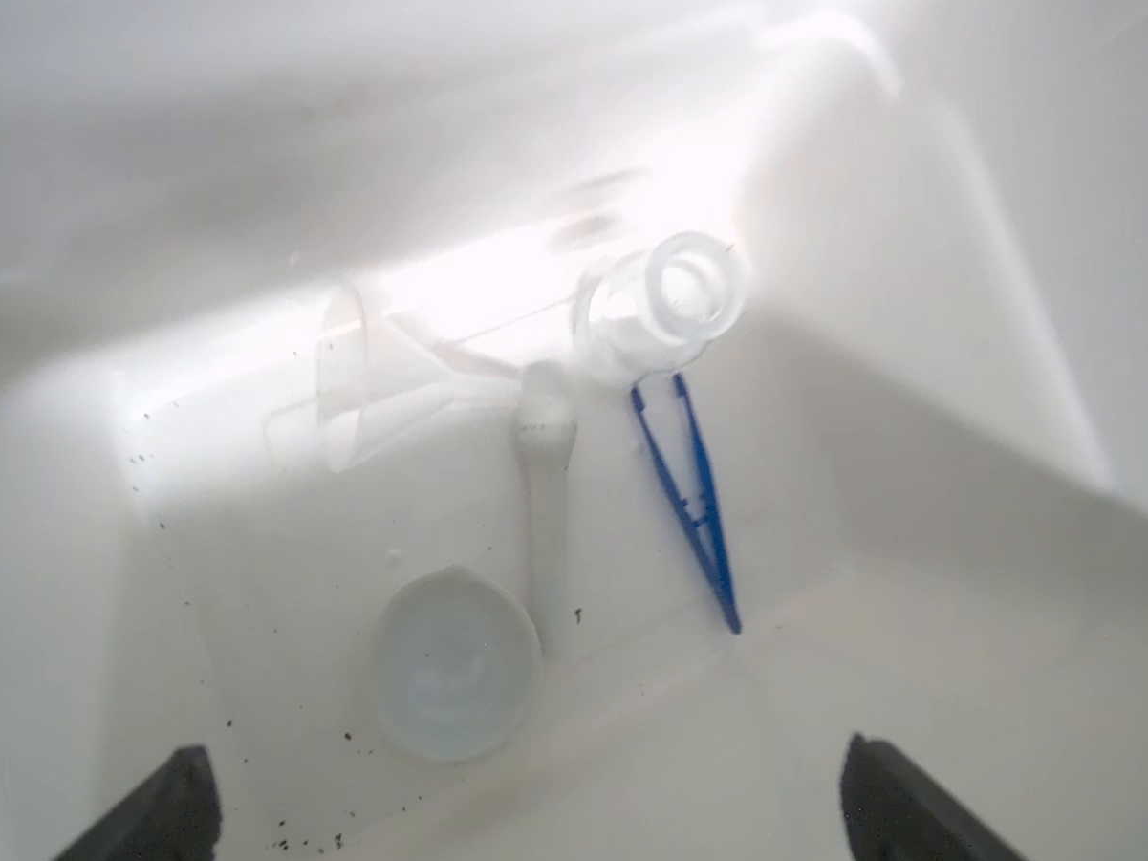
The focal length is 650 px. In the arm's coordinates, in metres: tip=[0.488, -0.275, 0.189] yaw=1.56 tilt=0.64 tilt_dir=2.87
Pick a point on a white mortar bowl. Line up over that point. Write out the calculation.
White mortar bowl: at (452, 674)
Going straight down, the gripper lands at: (447, 613)
Offset right in the picture ≈ 0.002 m
Offset up in the picture ≈ -0.023 m
Picture right, in the arm's axes = (cos(yaw), sin(yaw)) = (cos(1.56), sin(1.56)) = (0.011, 1.000)
Picture up, in the arm's axes = (-sin(yaw), cos(yaw)) = (-1.000, 0.011)
Move = offset right * picture right + offset up * picture up = 0.002 * (0.011, 1.000) + (-0.023) * (-1.000, 0.011) = (0.023, 0.002) m
New position = tip + move = (0.488, -0.275) + (0.023, 0.002) = (0.511, -0.273) m
Distance to move = sqrt(0.023^2 + 0.002^2) = 0.023 m
Lined up before moving (within 0.02 m)? 0.023 >= 0.02, so no
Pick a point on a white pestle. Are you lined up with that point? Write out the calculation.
White pestle: at (546, 485)
Going straight down, the gripper lands at: (447, 613)
Offset right in the picture ≈ 0.040 m
Offset up in the picture ≈ 0.047 m
Picture right, in the arm's axes = (cos(yaw), sin(yaw)) = (cos(1.56), sin(1.56)) = (0.011, 1.000)
Picture up, in the arm's axes = (-sin(yaw), cos(yaw)) = (-1.000, 0.011)
Move = offset right * picture right + offset up * picture up = 0.040 * (0.011, 1.000) + 0.047 * (-1.000, 0.011) = (-0.047, 0.041) m
New position = tip + move = (0.488, -0.275) + (-0.047, 0.041) = (0.441, -0.234) m
Distance to move = sqrt((-0.047)^2 + 0.041^2) = 0.062 m
Lined up (within 0.02 m)? 0.062 >= 0.02, so no
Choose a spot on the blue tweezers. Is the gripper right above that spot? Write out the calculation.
Blue tweezers: at (717, 561)
Going straight down, the gripper lands at: (447, 613)
Offset right in the picture ≈ 0.118 m
Offset up in the picture ≈ 0.017 m
Picture right, in the arm's axes = (cos(yaw), sin(yaw)) = (cos(1.56), sin(1.56)) = (0.011, 1.000)
Picture up, in the arm's axes = (-sin(yaw), cos(yaw)) = (-1.000, 0.011)
Move = offset right * picture right + offset up * picture up = 0.118 * (0.011, 1.000) + 0.017 * (-1.000, 0.011) = (-0.016, 0.118) m
New position = tip + move = (0.488, -0.275) + (-0.016, 0.118) = (0.472, -0.157) m
Distance to move = sqrt((-0.016)^2 + 0.118^2) = 0.119 m
Lined up (within 0.02 m)? 0.119 >= 0.02, so no
